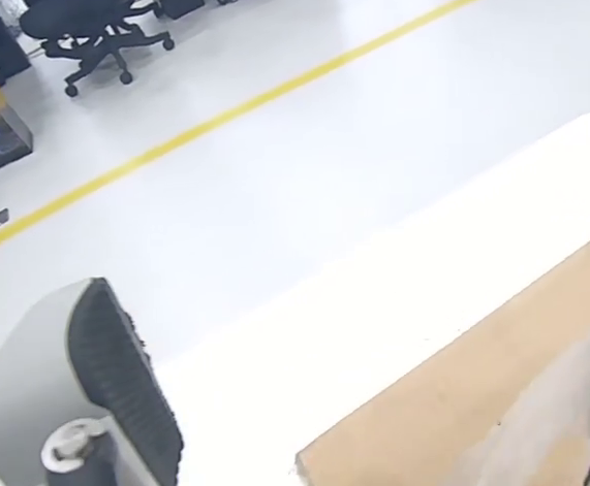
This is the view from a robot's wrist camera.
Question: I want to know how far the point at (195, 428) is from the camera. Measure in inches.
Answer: Around 17.7in.

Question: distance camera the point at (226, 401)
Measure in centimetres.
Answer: Depth: 46.0cm.

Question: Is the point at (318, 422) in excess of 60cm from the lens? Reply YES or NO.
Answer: NO

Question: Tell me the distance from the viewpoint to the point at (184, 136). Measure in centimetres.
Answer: Looks like 223.6cm.

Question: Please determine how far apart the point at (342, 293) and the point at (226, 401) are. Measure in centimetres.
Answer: Somewhere around 15.5cm.

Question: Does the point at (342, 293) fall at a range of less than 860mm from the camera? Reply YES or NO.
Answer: YES

